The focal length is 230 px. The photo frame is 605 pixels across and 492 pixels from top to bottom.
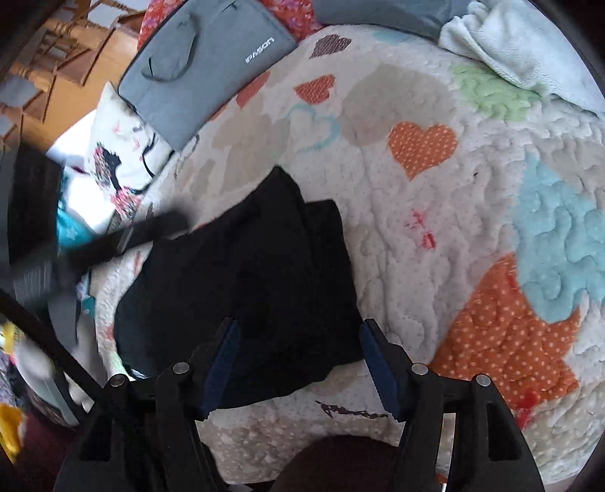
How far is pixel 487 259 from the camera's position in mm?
86

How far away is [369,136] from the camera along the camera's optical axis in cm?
15.9

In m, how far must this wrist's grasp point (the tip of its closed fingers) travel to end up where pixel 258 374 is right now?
0.048

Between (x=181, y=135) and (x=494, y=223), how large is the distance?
57.0cm

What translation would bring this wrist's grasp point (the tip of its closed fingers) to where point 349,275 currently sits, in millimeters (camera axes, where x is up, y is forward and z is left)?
(28, 4, -28)

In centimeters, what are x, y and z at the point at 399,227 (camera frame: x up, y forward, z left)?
(1.9, 12.4, -5.7)

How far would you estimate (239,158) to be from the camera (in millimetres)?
264

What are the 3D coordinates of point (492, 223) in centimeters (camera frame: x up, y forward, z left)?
(1.9, 8.8, -9.9)

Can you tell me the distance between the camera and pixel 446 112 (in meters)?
0.119

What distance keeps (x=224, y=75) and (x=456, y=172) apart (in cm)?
44.9

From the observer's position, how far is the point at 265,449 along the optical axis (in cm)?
13.7

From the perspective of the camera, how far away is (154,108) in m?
0.376

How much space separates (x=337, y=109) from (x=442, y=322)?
0.668 feet

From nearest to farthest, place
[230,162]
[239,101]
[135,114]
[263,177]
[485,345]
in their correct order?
[485,345], [263,177], [230,162], [239,101], [135,114]

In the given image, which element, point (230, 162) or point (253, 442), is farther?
point (230, 162)

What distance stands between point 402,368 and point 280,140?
234mm

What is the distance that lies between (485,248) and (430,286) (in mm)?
36

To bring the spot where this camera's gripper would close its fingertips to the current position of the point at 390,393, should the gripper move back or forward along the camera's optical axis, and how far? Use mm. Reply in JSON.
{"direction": "back", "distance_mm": 62}

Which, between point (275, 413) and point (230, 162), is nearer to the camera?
point (275, 413)

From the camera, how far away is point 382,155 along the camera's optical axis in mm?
146

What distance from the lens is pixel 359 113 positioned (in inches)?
6.81

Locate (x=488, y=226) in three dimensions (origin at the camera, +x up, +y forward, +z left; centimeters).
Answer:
(1.7, 8.9, -9.7)

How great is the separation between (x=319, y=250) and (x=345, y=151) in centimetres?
8.8

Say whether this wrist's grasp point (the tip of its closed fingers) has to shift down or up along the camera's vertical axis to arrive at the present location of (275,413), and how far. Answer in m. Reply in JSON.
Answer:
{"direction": "down", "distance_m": 0.076}

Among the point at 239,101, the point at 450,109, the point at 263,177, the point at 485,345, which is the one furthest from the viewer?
the point at 239,101

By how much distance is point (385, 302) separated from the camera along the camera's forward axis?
0.118m

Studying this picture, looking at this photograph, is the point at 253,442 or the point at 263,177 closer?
the point at 253,442
